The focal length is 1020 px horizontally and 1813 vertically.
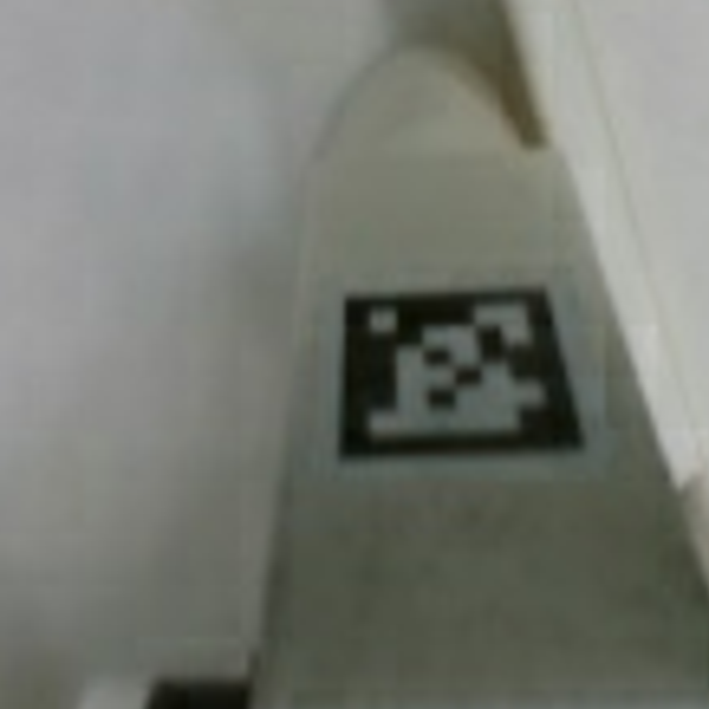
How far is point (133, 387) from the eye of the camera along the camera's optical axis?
0.153 metres

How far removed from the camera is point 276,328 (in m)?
0.152

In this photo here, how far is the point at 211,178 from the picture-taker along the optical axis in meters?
0.148

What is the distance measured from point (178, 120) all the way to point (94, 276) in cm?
1.8

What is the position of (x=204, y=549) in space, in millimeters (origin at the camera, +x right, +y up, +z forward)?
(-22, -16, 158)

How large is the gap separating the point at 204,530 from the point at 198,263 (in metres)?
0.023

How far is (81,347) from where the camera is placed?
0.152 meters

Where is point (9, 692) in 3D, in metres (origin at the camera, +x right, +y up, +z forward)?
(-0.052, -0.029, 0.162)

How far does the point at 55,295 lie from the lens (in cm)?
15.1

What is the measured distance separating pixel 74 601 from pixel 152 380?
2.3cm

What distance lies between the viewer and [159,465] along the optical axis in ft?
0.510

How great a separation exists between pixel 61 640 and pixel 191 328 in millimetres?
34

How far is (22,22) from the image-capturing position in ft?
0.469

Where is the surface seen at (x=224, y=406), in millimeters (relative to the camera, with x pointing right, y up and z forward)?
(-19, -4, 154)

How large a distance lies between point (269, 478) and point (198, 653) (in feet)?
0.064

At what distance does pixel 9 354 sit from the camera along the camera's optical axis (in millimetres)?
152

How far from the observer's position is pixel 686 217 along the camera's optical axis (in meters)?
0.124
